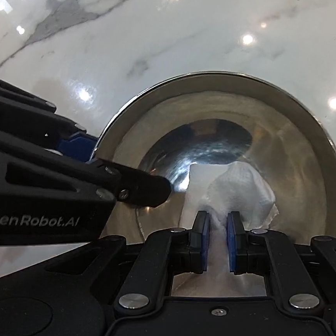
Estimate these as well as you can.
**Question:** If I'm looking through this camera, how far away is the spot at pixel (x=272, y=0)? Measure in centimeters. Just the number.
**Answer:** 22.2

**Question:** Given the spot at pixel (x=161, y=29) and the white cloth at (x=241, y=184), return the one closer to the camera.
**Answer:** white cloth at (x=241, y=184)

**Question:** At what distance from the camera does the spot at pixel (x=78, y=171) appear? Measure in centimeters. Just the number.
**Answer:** 10.7

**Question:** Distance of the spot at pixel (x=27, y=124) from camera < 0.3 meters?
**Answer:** yes

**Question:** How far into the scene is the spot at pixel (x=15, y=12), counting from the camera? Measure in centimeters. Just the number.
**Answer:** 28.3

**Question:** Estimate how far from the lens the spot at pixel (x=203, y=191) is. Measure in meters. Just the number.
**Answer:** 0.152

